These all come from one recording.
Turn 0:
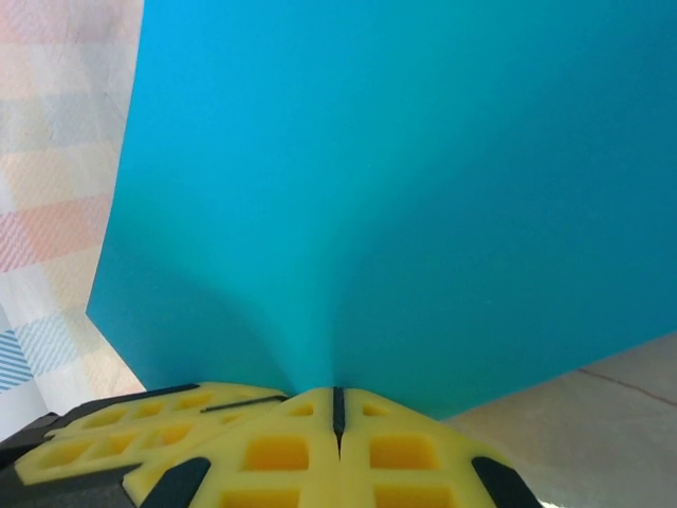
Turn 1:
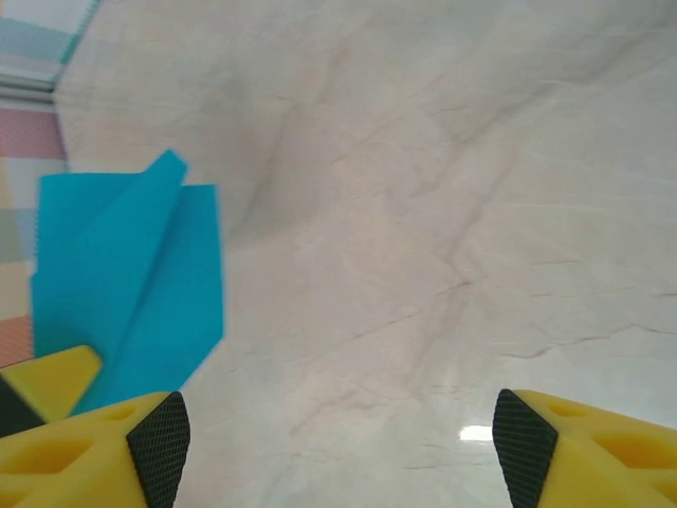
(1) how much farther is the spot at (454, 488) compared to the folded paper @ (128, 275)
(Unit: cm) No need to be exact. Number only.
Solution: 4
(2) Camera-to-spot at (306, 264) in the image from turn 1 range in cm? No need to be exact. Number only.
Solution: 33
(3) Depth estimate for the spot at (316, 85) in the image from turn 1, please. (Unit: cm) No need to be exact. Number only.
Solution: 30
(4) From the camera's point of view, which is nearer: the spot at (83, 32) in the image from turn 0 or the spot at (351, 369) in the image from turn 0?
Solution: spot at (351, 369) in the image from turn 0
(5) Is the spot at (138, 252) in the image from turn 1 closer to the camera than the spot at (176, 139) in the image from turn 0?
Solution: no
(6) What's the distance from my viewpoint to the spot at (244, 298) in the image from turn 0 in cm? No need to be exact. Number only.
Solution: 11
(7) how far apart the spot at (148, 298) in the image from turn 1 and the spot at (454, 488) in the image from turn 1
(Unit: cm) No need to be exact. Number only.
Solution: 23
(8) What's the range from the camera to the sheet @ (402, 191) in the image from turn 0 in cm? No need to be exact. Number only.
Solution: 8
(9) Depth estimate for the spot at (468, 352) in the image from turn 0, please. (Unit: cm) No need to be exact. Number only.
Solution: 8
